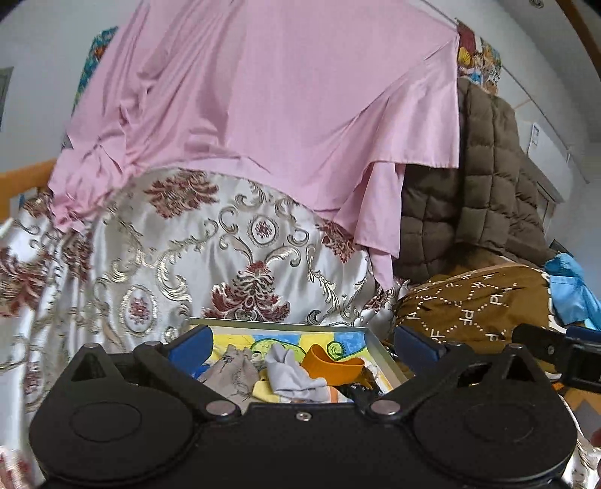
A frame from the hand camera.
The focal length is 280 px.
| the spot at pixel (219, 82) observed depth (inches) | 28.9 |
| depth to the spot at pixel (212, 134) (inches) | 30.9 |
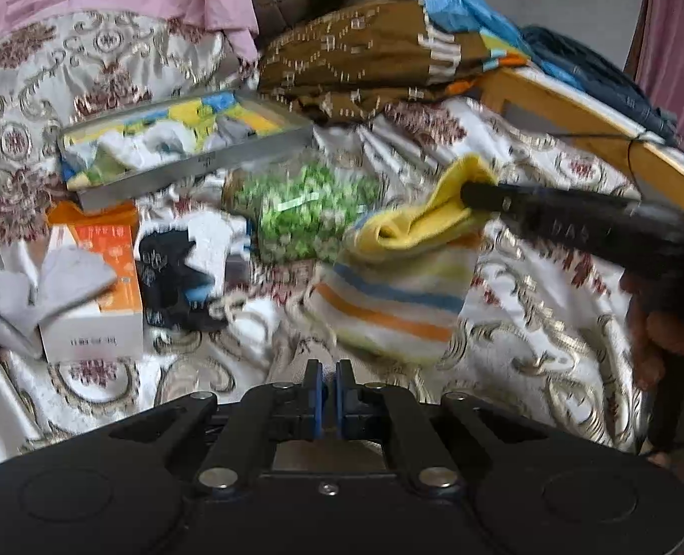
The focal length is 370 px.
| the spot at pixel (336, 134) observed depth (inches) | 22.2 |
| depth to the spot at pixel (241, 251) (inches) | 12.9 |
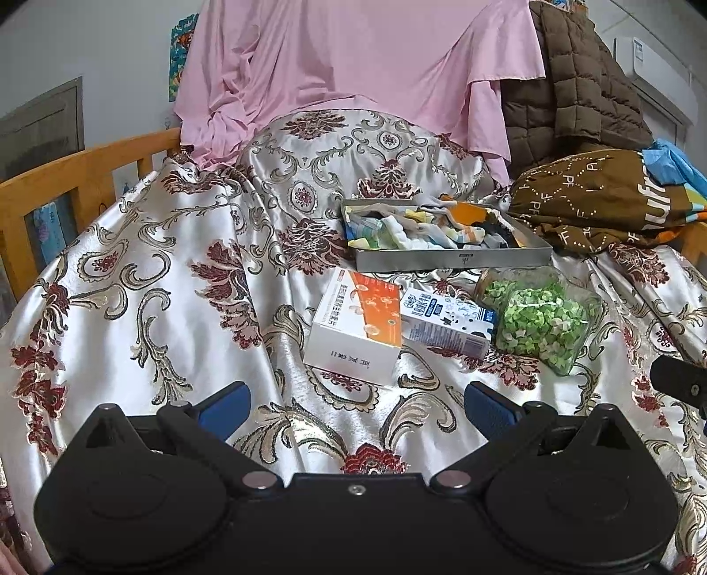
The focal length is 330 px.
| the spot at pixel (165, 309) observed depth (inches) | 10.0 |
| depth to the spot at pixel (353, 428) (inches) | 8.7 |
